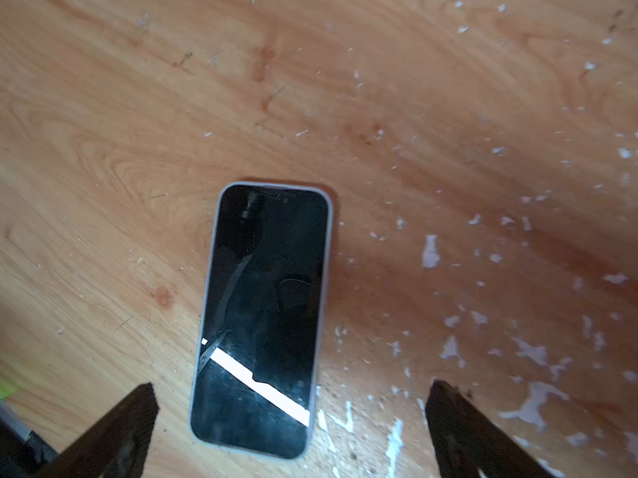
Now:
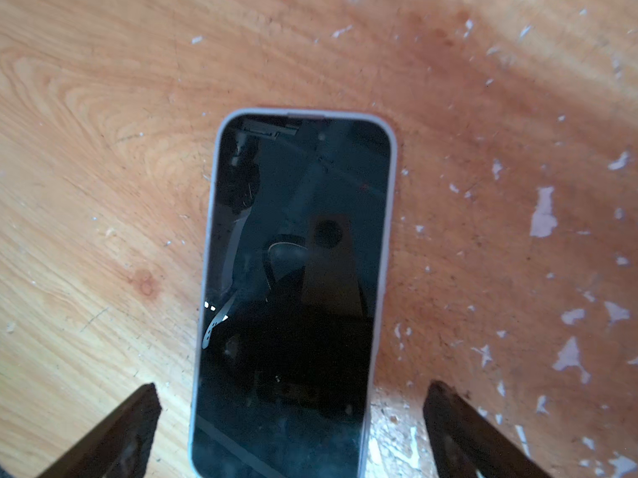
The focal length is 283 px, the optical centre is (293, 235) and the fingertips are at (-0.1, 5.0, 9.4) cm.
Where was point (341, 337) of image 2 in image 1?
[296, 334]
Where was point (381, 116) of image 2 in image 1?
[325, 187]
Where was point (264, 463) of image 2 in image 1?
[241, 426]
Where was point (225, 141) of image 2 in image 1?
[226, 200]
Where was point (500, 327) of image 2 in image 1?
[405, 328]
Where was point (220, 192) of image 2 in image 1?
[219, 234]
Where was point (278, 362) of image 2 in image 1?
[255, 352]
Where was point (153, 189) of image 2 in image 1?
[173, 231]
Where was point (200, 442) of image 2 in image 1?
[197, 411]
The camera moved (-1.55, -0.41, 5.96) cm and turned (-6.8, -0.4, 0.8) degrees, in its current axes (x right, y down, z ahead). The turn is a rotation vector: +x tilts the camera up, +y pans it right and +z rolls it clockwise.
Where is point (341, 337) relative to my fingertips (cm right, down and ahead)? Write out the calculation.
Same point in image 1: (296, 334)
Lens distortion: small
With the camera's turn undone = (296, 334) rotated by (6.8, 0.4, -0.8) degrees = (299, 298)
Disparity in x = 299 - 341 = -42 px
Pixels from centre = 299 - 293 = 6 px
Depth = (focal length × move right - pixels from centre × move ahead) / disparity = (283 × (-1.55) - 6 × 5.96) / (-42) = (-438.65 - 35.76) / (-42) = -474.41 / (-42) = 11.3 cm
Right of the camera ≈ 1.9 cm
Down from the camera ≈ 3.8 cm
Offset = (right, down, depth) - fingertips = (1.9, 3.8, 11.3) - (-0.1, 5.0, 9.4) = (2.0, -1.2, 1.9) cm
Would the fingertips close on that exact spot? no
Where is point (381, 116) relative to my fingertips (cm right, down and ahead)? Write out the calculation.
Same point in image 1: (325, 187)
Lens distortion: small
With the camera's turn undone = (325, 187) rotated by (6.8, 0.4, -0.8) degrees = (327, 151)
Disparity in x = 327 - 381 = -54 px
Pixels from centre = 327 - 293 = 34 px
Depth = (focal length × move right - pixels from centre × move ahead) / disparity = (283 × (-1.55) - 34 × 5.96) / (-54) = (-438.65 - 202.64) / (-54) = -641.29 / (-54) = 11.9 cm
Right of the camera ≈ 3.8 cm
Down from the camera ≈ -4.7 cm
Offset = (right, down, depth) - fingertips = (3.8, -4.7, 11.9) - (-0.1, 5.0, 9.4) = (3.9, -9.7, 2.5) cm
Would the fingertips close on that exact spot? no
